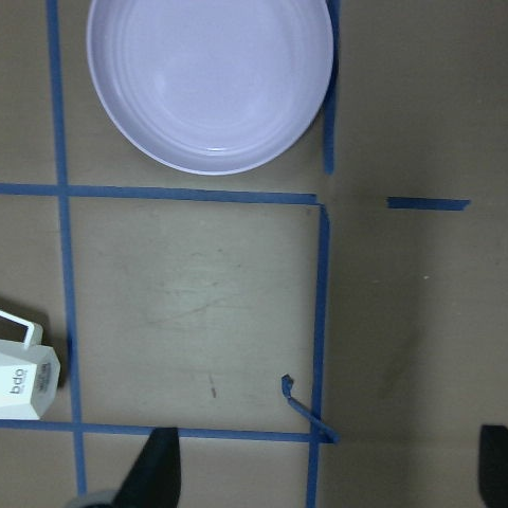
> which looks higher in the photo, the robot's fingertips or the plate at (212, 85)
The plate at (212, 85)
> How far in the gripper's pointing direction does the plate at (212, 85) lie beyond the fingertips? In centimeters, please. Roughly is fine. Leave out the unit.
28
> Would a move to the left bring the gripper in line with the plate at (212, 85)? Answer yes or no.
Yes
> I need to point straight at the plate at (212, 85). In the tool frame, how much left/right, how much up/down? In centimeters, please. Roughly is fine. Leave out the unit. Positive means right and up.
[-8, 18]
